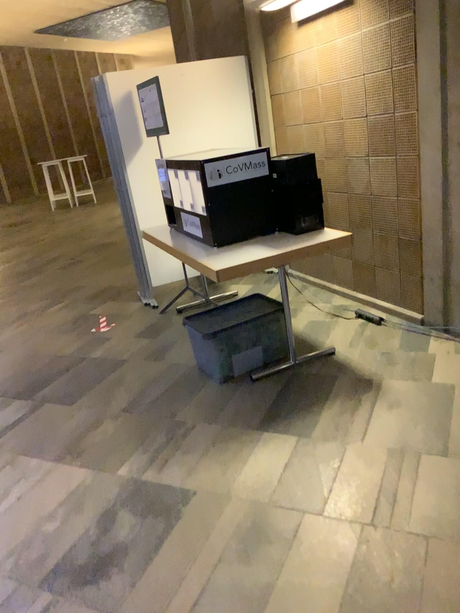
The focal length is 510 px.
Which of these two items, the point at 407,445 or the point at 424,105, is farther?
the point at 424,105

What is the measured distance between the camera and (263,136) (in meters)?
4.48

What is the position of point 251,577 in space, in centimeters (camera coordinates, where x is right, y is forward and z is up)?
(8, 169, -92)

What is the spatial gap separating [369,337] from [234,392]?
0.97 meters

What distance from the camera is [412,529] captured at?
1.77 metres

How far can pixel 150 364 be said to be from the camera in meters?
3.38

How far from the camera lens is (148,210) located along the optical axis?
13.9 ft

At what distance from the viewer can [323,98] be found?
361 centimetres

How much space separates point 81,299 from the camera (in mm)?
4992

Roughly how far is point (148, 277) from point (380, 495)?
315cm

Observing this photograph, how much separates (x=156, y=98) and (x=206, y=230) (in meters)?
1.46

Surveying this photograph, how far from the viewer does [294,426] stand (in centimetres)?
246

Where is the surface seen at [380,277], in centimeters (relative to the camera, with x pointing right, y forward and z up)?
(109, 362, 16)

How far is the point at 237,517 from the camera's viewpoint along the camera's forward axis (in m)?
1.95

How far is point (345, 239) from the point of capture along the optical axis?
9.57 ft

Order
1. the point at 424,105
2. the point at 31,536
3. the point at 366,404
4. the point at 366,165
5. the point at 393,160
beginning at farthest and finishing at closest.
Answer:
the point at 366,165
the point at 393,160
the point at 424,105
the point at 366,404
the point at 31,536

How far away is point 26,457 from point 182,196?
73.3 inches

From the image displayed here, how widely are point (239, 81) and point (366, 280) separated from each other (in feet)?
6.98

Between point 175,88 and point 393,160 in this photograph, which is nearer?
point 393,160

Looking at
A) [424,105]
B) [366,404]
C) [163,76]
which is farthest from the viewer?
[163,76]

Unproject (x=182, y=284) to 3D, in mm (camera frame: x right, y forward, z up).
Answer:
(-424, 4590, 134)

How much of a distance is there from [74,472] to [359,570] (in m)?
1.37

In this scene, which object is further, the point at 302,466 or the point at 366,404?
the point at 366,404
